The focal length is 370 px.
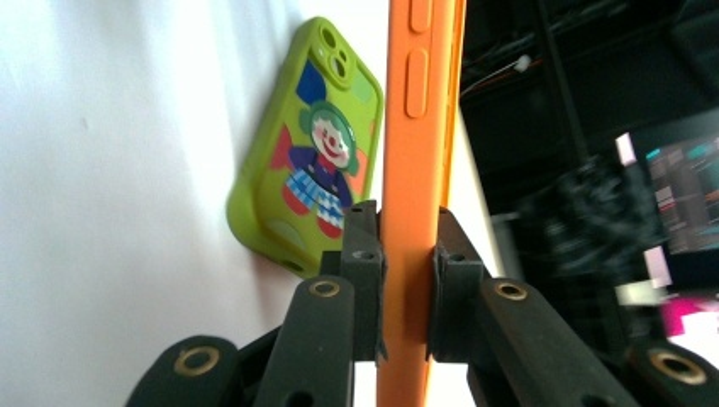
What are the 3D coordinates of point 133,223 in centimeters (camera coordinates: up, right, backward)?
(-0.6, -7.3, -11.8)

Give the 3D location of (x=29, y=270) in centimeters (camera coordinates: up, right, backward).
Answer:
(-1.7, -8.6, -9.5)

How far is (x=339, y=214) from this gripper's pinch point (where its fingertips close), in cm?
8.0

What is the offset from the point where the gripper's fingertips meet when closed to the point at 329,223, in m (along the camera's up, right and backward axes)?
(-0.001, -0.023, -0.069)

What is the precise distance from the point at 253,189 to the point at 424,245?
9.1 cm

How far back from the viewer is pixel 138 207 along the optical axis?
120 mm

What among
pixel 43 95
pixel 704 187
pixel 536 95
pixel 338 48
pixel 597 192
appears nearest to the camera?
pixel 43 95

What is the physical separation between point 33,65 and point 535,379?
145 millimetres

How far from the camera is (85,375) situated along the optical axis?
10.0cm

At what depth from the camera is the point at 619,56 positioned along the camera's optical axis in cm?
118.2

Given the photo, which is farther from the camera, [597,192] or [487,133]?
[487,133]

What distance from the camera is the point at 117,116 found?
0.121 meters

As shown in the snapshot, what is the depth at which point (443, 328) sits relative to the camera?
0.075 metres

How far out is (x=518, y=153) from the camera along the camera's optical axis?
133.8cm

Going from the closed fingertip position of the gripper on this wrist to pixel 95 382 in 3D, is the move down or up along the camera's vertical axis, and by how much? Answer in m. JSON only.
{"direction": "down", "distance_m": 0.041}

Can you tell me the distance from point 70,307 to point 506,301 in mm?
112

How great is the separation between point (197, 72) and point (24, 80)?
58mm

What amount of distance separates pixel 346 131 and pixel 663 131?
1.283 meters

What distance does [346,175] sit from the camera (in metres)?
0.203

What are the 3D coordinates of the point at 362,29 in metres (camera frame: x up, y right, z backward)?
(0.134, 0.003, -0.281)

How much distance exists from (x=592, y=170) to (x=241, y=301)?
106.4 centimetres

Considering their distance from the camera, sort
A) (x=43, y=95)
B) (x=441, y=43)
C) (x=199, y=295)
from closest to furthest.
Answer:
(x=441, y=43) < (x=43, y=95) < (x=199, y=295)

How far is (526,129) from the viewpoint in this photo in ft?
4.430

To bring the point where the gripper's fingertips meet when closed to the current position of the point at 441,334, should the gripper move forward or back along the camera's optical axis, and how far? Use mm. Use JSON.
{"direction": "back", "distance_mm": 37}

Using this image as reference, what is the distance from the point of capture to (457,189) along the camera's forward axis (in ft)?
1.259

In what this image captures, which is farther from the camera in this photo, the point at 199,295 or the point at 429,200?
the point at 199,295
